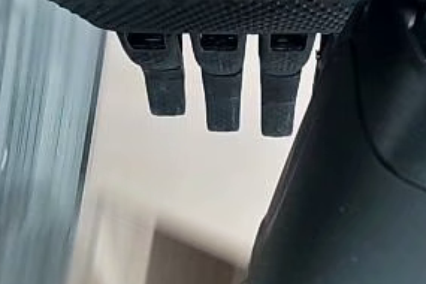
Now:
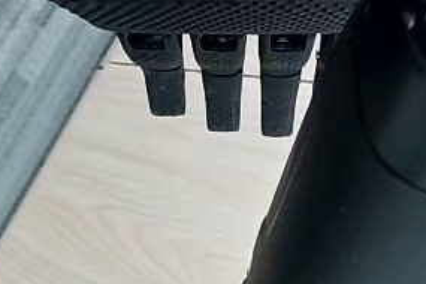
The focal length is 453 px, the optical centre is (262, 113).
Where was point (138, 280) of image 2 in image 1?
hidden
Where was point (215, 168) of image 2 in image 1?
out of view
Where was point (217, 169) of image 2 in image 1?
out of view
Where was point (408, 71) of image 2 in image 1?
on the gripper
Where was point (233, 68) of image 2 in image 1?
on the gripper
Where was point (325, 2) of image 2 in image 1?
on the gripper
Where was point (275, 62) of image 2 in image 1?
on the gripper
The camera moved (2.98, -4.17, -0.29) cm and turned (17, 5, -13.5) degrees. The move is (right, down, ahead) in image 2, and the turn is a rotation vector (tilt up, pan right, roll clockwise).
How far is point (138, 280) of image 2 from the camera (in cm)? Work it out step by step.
Same point in image 1: hidden, so can't triangulate
Depth by eye ≈ 52.2 cm
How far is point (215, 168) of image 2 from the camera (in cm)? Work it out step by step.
Same point in image 1: out of view, so can't triangulate
Depth by eye ≈ 54.3 cm
